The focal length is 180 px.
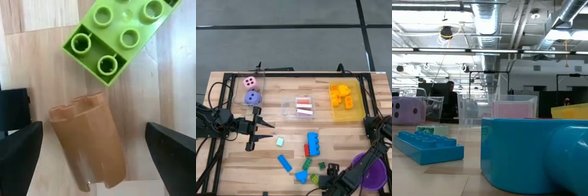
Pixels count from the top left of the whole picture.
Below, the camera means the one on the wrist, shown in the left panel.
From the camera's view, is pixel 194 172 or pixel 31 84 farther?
pixel 31 84

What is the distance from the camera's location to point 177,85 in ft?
0.338

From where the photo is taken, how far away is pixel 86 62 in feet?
0.280

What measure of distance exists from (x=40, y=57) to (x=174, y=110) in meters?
0.082

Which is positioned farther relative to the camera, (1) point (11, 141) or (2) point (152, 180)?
(2) point (152, 180)

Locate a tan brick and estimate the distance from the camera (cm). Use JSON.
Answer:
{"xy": [89, 140], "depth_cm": 8.9}

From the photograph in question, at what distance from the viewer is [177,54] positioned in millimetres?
100

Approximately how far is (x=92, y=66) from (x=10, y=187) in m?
0.062

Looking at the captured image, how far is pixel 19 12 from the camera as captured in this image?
0.093 m

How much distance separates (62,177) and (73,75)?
0.064 metres

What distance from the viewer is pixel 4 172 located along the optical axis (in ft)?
0.196

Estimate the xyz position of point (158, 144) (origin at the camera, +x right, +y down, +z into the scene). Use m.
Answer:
(0.031, 0.024, 0.097)

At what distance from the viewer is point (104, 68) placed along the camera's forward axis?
8.6 centimetres

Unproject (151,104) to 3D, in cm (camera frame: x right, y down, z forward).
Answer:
(3.0, 0.4, 10.4)

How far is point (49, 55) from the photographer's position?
0.318 ft

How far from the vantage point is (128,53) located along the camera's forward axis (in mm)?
81

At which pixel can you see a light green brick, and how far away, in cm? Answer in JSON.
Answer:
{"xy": [122, 37], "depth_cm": 8.0}

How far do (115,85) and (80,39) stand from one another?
0.110 ft
